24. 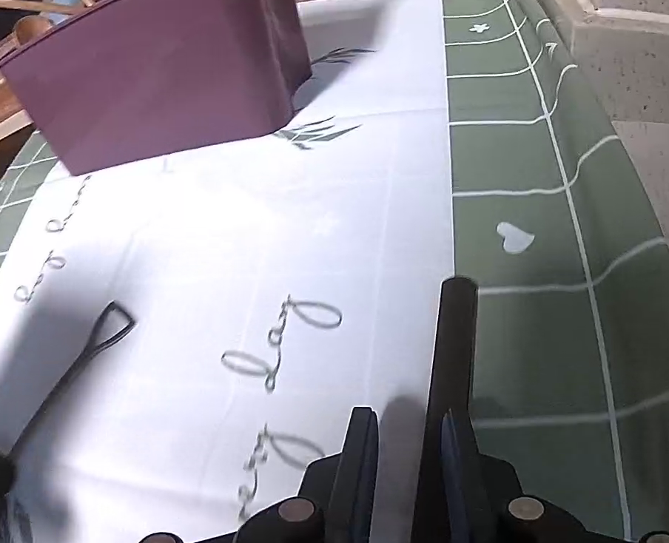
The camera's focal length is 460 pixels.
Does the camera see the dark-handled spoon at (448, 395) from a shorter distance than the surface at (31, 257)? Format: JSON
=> {"result": true}
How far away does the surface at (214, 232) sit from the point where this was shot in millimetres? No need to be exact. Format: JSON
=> {"result_mm": 208}
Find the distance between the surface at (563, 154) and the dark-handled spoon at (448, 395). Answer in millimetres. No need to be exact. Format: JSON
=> {"result_mm": 119}
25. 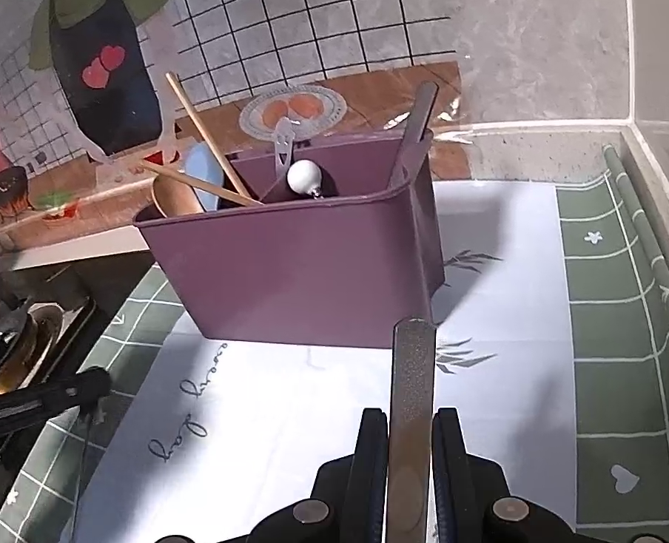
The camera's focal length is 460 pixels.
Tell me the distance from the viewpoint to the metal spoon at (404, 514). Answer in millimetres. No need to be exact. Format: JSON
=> {"result_mm": 94}
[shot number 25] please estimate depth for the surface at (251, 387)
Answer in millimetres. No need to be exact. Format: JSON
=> {"result_mm": 286}
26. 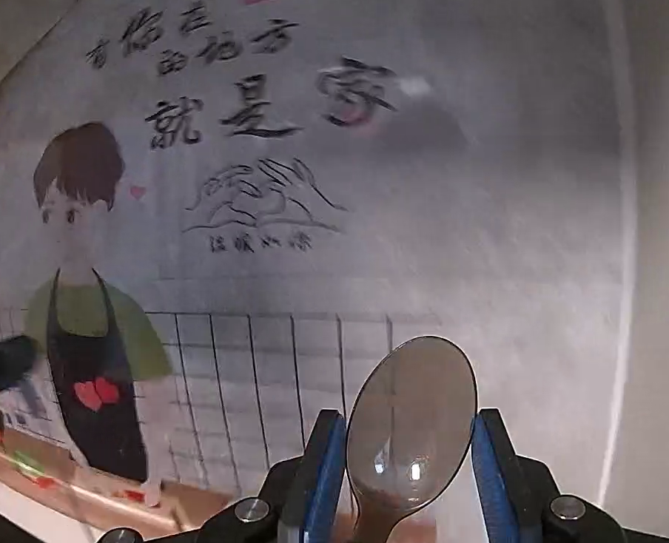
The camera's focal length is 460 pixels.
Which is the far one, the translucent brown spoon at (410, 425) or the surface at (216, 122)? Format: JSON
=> {"result": "surface at (216, 122)"}
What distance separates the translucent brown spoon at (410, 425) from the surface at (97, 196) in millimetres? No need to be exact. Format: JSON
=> {"result_mm": 426}
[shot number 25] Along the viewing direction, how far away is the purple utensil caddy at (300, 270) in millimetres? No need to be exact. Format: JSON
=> {"result_mm": 255}
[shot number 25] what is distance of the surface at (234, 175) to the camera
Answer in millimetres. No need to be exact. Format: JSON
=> {"result_mm": 318}
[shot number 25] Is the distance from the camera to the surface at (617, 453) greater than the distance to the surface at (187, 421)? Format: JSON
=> {"result": false}
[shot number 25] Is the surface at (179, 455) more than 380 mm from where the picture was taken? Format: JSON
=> {"result": false}
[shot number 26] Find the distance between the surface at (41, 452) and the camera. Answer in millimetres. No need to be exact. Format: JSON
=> {"result_mm": 542}
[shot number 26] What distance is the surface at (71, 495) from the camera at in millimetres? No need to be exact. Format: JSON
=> {"result_mm": 520}
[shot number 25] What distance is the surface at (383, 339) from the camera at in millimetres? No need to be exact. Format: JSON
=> {"result_mm": 271}
